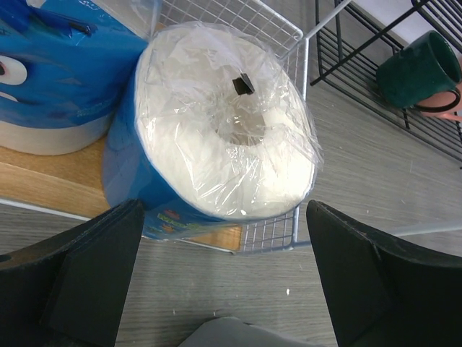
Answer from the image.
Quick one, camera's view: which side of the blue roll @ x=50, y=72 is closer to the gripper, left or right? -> right
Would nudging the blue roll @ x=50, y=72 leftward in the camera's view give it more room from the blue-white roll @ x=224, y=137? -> yes
